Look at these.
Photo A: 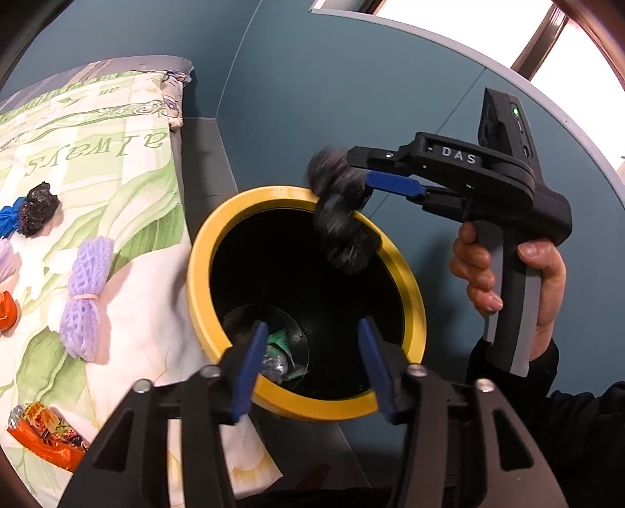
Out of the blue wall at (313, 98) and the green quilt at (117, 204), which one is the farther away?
the blue wall
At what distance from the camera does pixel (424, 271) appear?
377 millimeters
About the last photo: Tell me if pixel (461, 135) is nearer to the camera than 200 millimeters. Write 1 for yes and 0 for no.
0
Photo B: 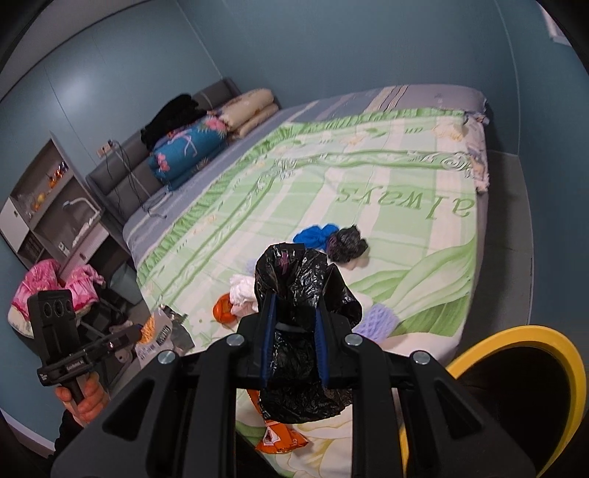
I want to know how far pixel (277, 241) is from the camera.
561 millimeters
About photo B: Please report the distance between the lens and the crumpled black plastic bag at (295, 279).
119 millimeters
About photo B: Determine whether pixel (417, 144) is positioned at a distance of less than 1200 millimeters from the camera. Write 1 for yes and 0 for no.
1
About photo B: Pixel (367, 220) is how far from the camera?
467 millimeters
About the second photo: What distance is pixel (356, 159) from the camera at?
646 millimeters
